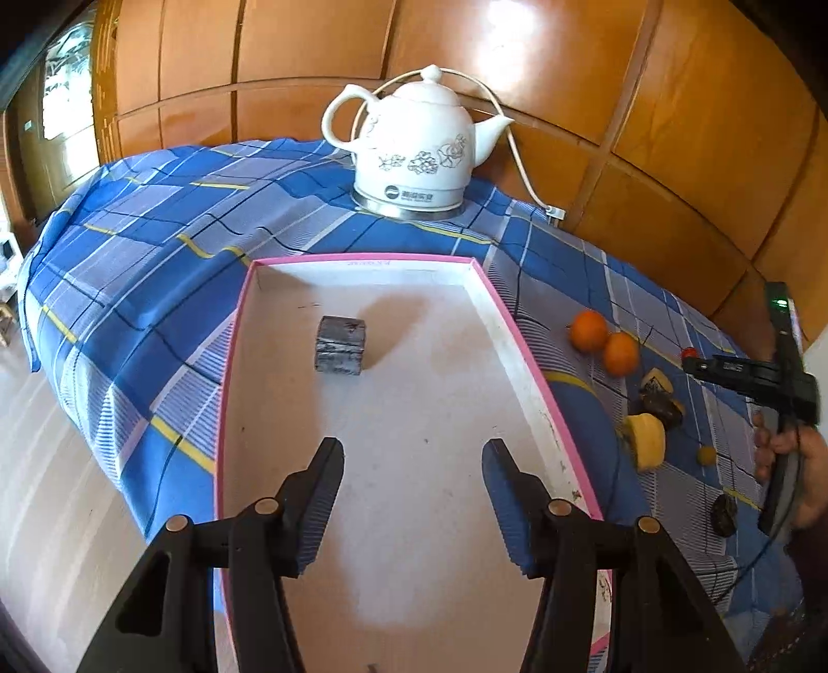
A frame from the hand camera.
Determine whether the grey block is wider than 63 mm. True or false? False
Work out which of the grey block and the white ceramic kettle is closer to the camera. The grey block
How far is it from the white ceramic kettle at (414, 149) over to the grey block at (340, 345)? 255 mm
